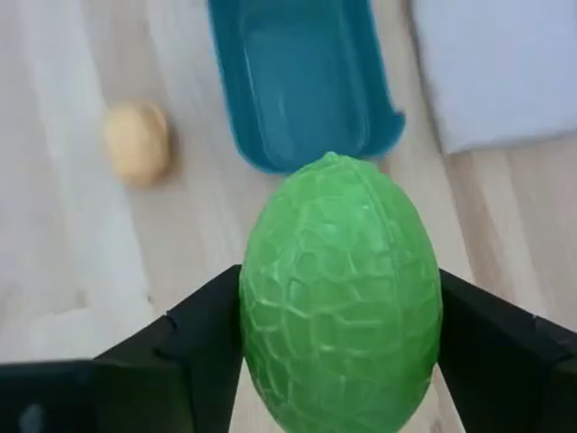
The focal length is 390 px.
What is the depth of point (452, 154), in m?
0.288
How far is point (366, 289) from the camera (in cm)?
7.6
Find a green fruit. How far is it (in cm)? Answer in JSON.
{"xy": [343, 306], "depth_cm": 7.6}
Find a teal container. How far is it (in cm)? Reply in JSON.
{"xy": [297, 46], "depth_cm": 29.0}
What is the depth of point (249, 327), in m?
0.085
